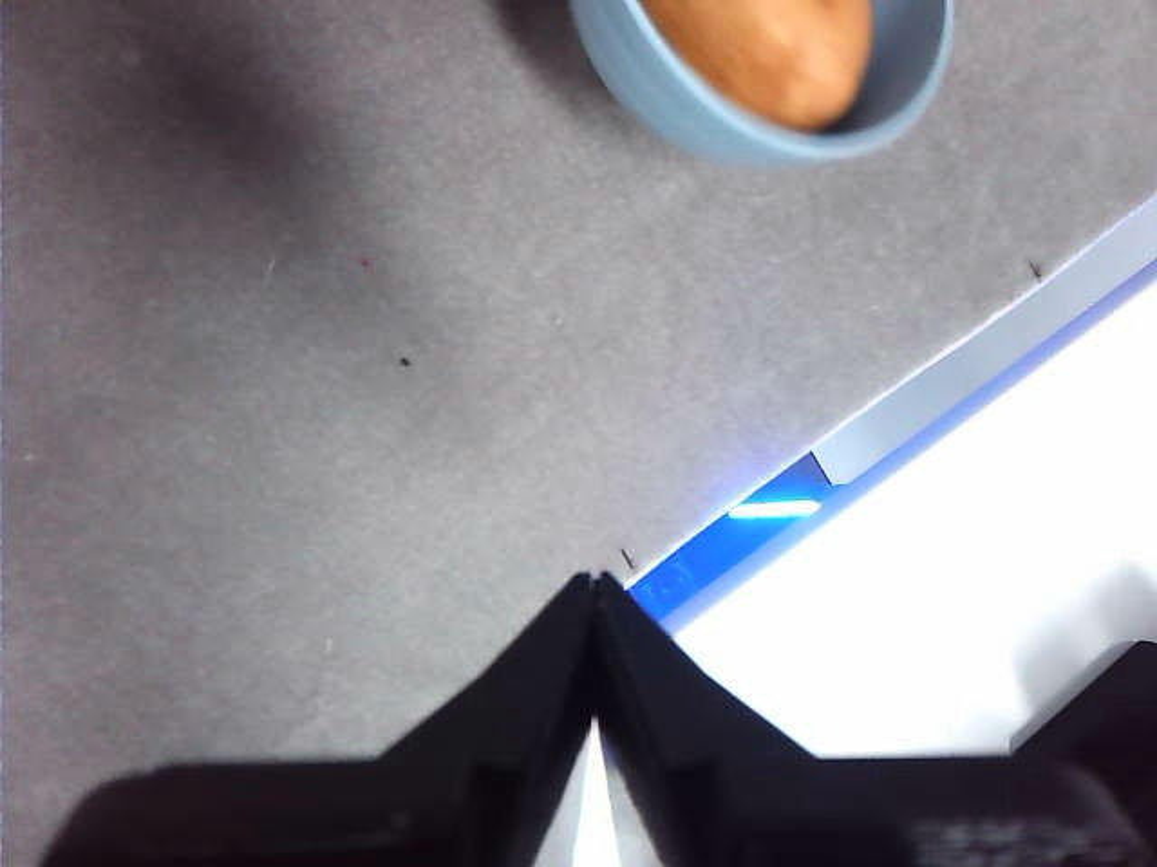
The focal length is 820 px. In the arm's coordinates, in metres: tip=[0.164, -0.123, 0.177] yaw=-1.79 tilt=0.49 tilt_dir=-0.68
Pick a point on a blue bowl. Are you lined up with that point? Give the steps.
Blue bowl: at (640, 67)
Spot straight below the gripper: (484, 553)
Gap right in the image ≈ 0.037 m
Gap up in the image ≈ 0.145 m
Image right, in the arm's axes = (cos(yaw), sin(yaw)) = (cos(-1.79), sin(-1.79)) = (-0.217, -0.976)
Image up, in the arm's axes = (-sin(yaw), cos(yaw)) = (0.976, -0.217)
Move = gap right * image right + gap up * image up = 0.037 * (-0.217, -0.976) + 0.145 * (0.976, -0.217) = (0.133, -0.068) m
New position = tip + move = (0.164, -0.123) + (0.133, -0.068) = (0.297, -0.191) m
Length of the move = sqrt(0.133^2 + (-0.068)^2) = 0.149 m
Lined up (within 0.02 m)? 0.149 >= 0.02, so no
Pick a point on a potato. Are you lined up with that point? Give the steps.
Potato: at (785, 58)
Spot straight below the gripper: (484, 553)
Gap right in the image ≈ 0.086 m
Gap up in the image ≈ 0.156 m
Image right, in the arm's axes = (cos(yaw), sin(yaw)) = (cos(-1.79), sin(-1.79)) = (-0.217, -0.976)
Image up, in the arm's axes = (-sin(yaw), cos(yaw)) = (0.976, -0.217)
Move = gap right * image right + gap up * image up = 0.086 * (-0.217, -0.976) + 0.156 * (0.976, -0.217) = (0.134, -0.118) m
New position = tip + move = (0.164, -0.123) + (0.134, -0.118) = (0.298, -0.241) m
Length of the move = sqrt(0.134^2 + (-0.118)^2) = 0.179 m
Lined up (within 0.02 m)? 0.179 >= 0.02, so no
